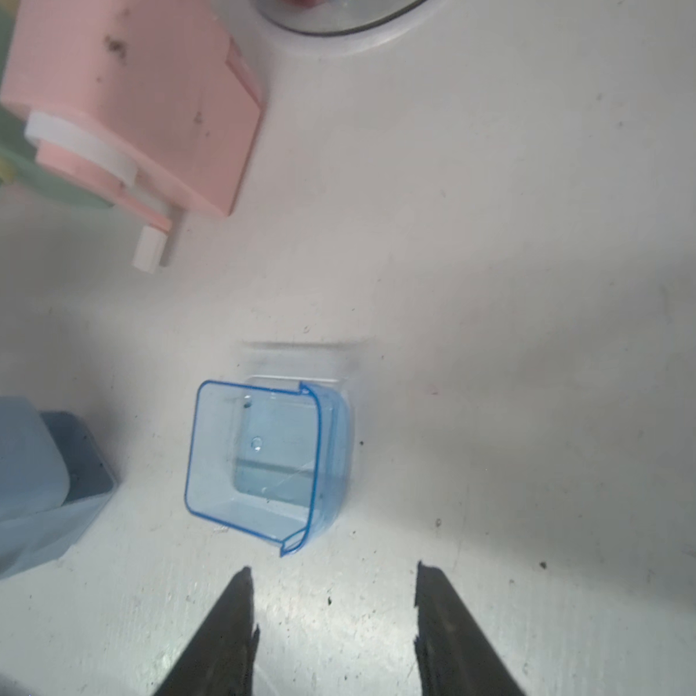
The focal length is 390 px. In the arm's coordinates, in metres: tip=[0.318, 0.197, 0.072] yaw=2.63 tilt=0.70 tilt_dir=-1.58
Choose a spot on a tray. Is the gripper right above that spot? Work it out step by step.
Tray: pixel (265, 465)
Going straight down, the gripper lands at: (374, 522)
Error right in the image ≈ -0.047 m
Error up in the image ≈ 0.017 m
Image right, in the arm's axes = (cos(yaw), sin(yaw)) = (cos(2.63), sin(2.63)) = (-0.872, 0.490)
Image up, in the arm's axes = (-sin(yaw), cos(yaw)) = (-0.490, -0.872)
Move = error right × image right + error up × image up = -0.047 × (-0.872, 0.490) + 0.017 × (-0.490, -0.872) = (0.033, -0.038) m
Target = tip + move = (0.318, 0.197) + (0.033, -0.038) = (0.351, 0.159) m
Length of the move = √(0.033² + (-0.038)²) = 0.050 m
Lined up (within 0.02 m)? 0.050 ≥ 0.02, so no
